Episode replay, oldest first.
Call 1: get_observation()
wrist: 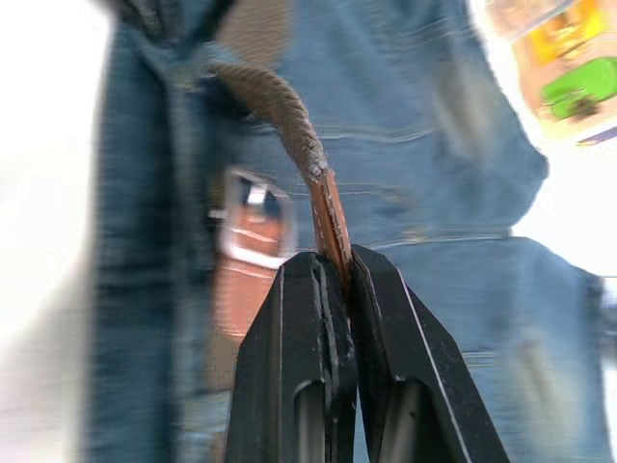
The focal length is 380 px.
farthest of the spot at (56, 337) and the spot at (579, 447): spot at (579, 447)
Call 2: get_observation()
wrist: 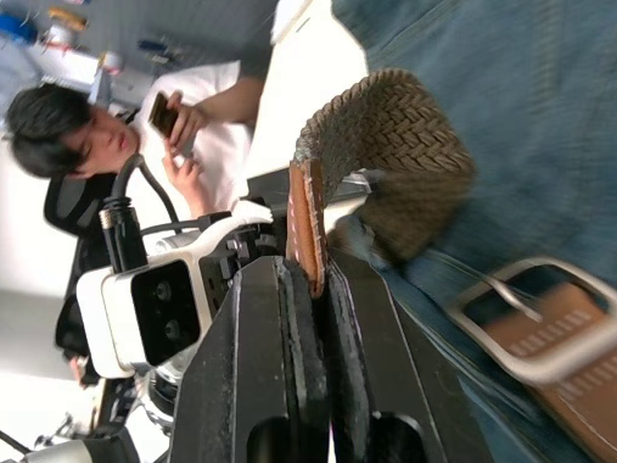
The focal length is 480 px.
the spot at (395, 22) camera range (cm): 37.0
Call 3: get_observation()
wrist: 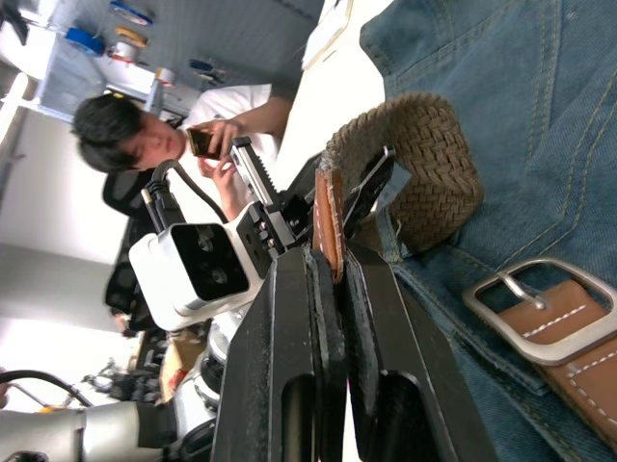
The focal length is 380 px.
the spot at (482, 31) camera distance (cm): 26.8
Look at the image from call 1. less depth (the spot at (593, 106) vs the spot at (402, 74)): spot at (402, 74)
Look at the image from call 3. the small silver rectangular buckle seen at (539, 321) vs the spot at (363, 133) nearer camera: spot at (363, 133)
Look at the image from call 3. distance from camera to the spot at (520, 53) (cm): 22.9
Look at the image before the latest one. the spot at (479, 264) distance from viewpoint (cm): 22.1
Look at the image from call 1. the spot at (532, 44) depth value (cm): 48.2
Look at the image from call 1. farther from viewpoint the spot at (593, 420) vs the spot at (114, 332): spot at (593, 420)
